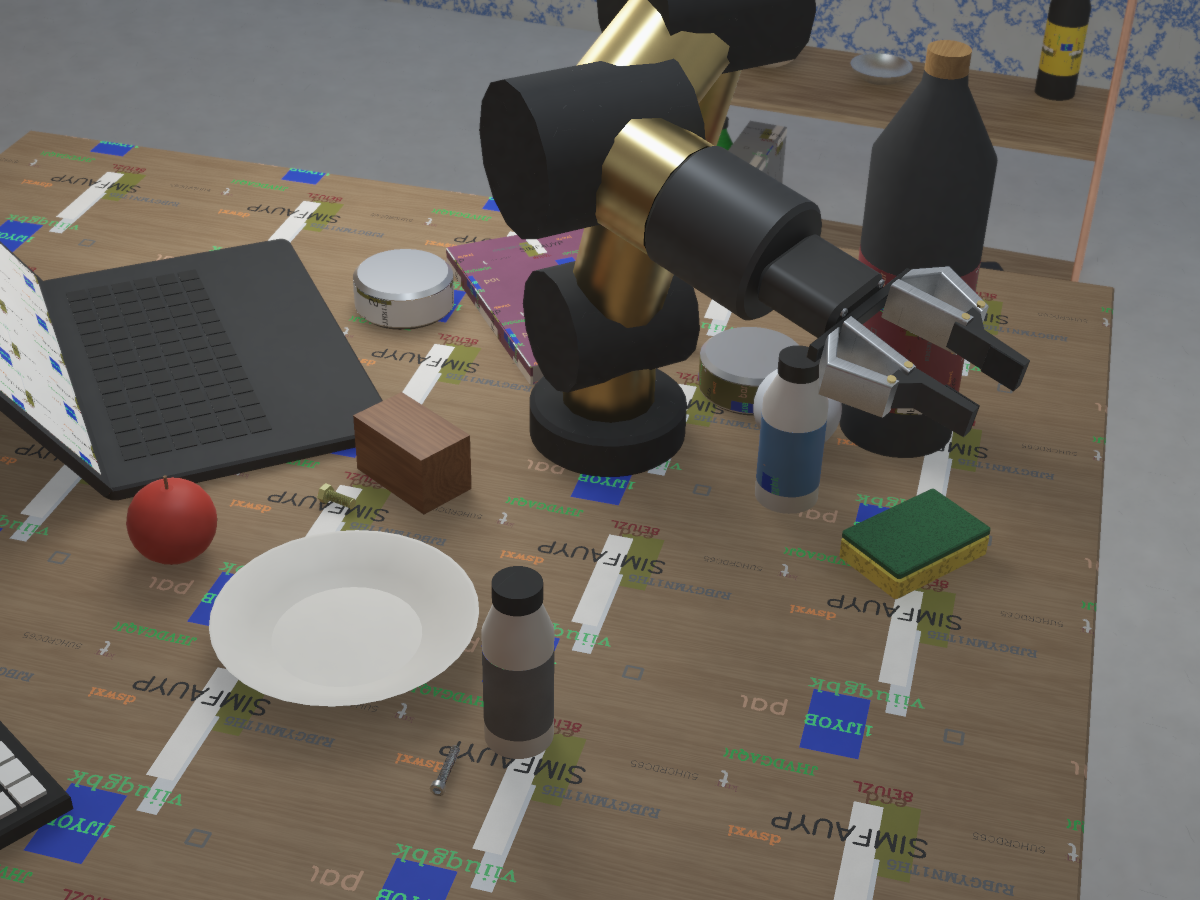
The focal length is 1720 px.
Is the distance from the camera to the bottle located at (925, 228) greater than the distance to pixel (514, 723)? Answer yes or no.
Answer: Yes
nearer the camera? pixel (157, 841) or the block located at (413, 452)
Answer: Pixel (157, 841)
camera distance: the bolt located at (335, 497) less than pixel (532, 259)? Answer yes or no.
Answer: Yes
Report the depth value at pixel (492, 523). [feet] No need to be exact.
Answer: Roughly 4 feet
